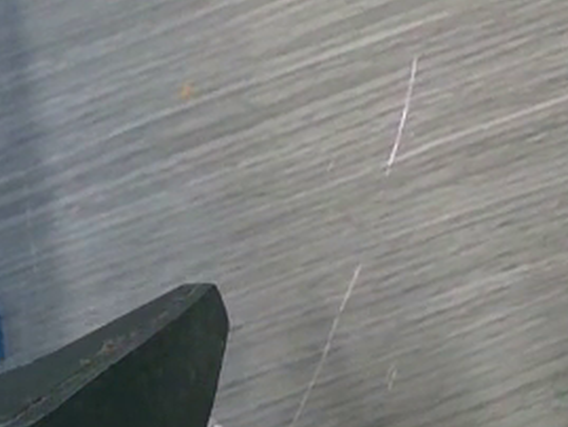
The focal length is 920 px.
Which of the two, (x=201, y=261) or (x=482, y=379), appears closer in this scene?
(x=482, y=379)

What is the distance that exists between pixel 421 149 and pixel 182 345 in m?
0.09

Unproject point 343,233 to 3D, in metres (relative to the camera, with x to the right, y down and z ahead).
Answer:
(0.014, 0.004, 0.204)

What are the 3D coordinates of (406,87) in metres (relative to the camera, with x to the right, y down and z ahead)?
(0.029, -0.029, 0.213)

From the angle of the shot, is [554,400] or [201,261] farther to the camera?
[201,261]

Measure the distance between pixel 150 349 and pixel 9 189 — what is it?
0.12m

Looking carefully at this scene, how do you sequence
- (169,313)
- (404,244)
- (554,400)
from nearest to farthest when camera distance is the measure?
(169,313), (554,400), (404,244)

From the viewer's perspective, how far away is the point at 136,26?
0.24 metres

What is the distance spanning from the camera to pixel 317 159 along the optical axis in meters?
0.21

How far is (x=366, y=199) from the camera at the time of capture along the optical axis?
206mm

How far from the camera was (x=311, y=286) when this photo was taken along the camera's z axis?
202 mm

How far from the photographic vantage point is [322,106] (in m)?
0.22

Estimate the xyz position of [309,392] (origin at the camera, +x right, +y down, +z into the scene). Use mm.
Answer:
(6, 37, 193)

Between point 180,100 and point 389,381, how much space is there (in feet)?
0.28

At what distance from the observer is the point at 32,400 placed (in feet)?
0.34

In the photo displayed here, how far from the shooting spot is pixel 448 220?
0.649 feet

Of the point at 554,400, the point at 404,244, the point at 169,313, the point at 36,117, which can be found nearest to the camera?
the point at 169,313

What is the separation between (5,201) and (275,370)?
3.15 inches

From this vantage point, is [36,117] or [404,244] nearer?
[404,244]

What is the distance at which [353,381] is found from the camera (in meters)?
0.19

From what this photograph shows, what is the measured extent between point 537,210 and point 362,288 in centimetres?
4.1

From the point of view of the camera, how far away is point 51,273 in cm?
22.2
